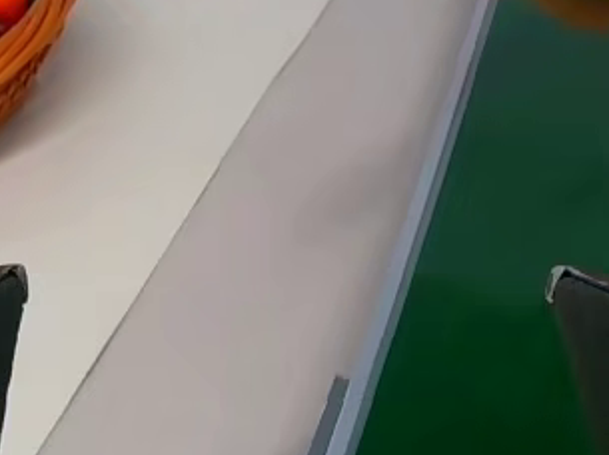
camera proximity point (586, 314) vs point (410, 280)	Point (586, 314).
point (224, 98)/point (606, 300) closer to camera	Point (606, 300).
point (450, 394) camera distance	253 millimetres.
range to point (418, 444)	241 millimetres.
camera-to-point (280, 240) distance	386 millimetres.
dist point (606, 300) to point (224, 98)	393 millimetres.
